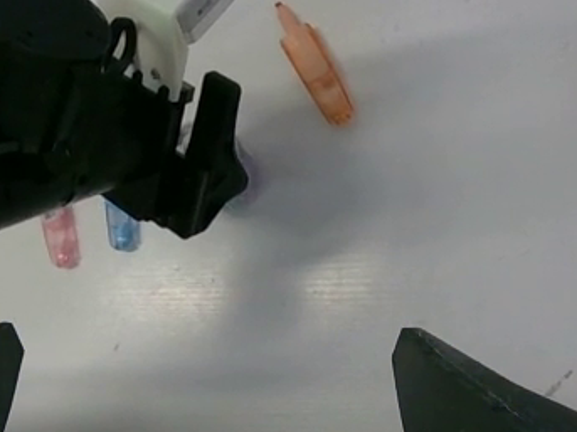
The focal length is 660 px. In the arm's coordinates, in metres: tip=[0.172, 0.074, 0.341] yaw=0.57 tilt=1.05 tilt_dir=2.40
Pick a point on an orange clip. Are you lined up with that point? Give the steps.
Orange clip: at (305, 47)
Spot straight below the gripper: (420, 342)
Error right in the image ≈ -0.074 m
Error up in the image ≈ 0.217 m
Image right, in the arm's axes = (cos(yaw), sin(yaw)) = (cos(0.57), sin(0.57)) = (0.842, 0.540)
Image up, in the arm's axes = (-sin(yaw), cos(yaw)) = (-0.540, 0.842)
Move = error right × image right + error up × image up = -0.074 × (0.842, 0.540) + 0.217 × (-0.540, 0.842) = (-0.179, 0.143) m
Goal = tip + move = (0.172, 0.074) + (-0.179, 0.143) = (-0.007, 0.217) m
Distance to move = √((-0.179)² + 0.143²) = 0.229 m
Lined up (within 0.02 m)? 0.229 ≥ 0.02, so no
